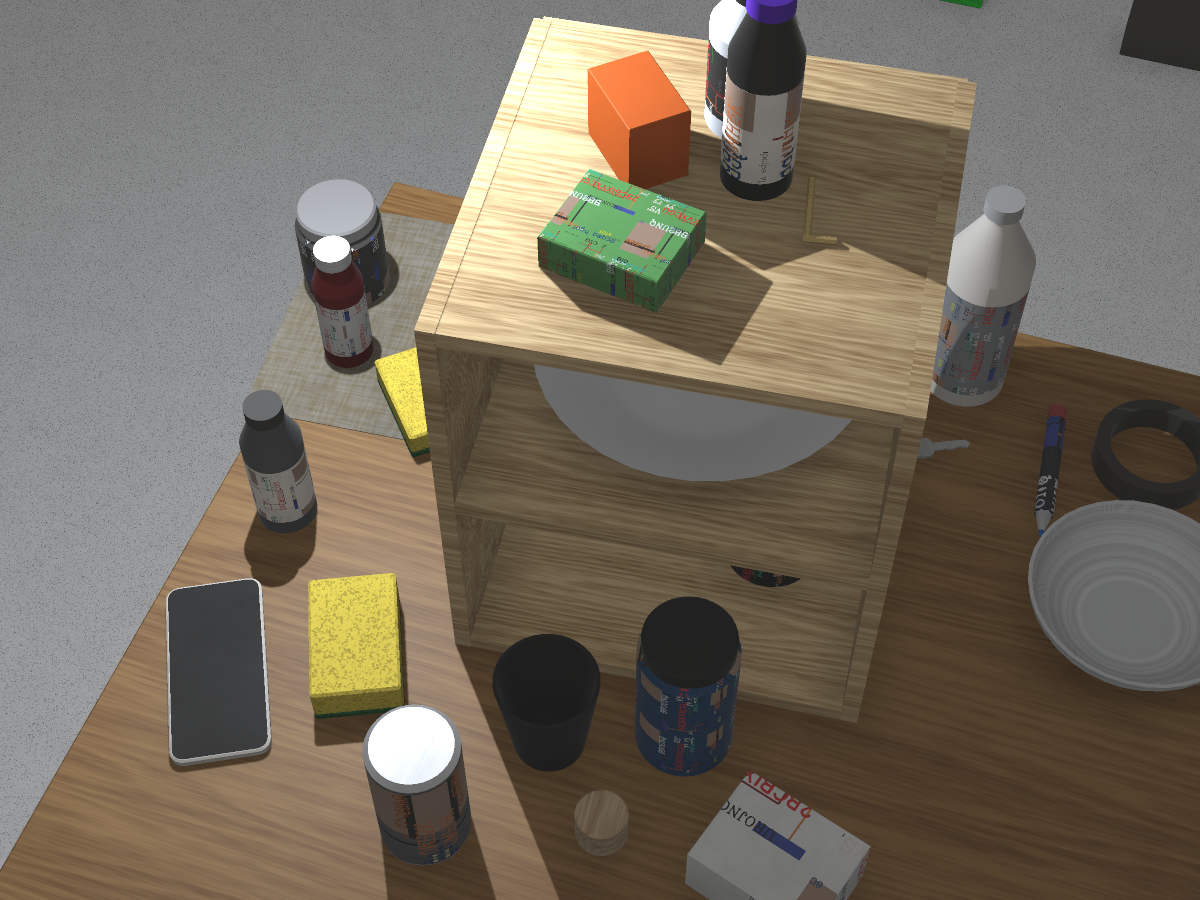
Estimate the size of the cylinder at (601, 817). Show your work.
Actual size ≈ 4.5 cm
Endpoints: (601, 790), (601, 855)
Size in pixels = 855 − 790 = 65 px
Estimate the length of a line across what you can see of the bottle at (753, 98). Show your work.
Actual size ≈ 4.6 cm
Endpoints: (725, 96), (800, 102)
Size in pixels = √((800 − 725)² + (102 − 96)²) = 75 px
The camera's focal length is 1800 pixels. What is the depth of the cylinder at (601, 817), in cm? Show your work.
Distance = focal length × actual size / size in pixels = 1800 × 4.5 / 65 = 124.6 cm
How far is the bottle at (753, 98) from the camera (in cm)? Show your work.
Distance = focal length × actual size / size in pixels = 1800 × 4.6 / 75 = 110.4 cm
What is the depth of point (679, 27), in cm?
281.2
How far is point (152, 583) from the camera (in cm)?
219.2
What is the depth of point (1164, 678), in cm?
135.4
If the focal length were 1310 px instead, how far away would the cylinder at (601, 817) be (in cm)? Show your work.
Distance = focal length × actual size / size in pixels = 1310 × 4.5 / 65 = 90.7 cm
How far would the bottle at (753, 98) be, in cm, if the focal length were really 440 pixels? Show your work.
Distance = focal length × actual size / size in pixels = 440 × 4.6 / 75 = 27.0 cm
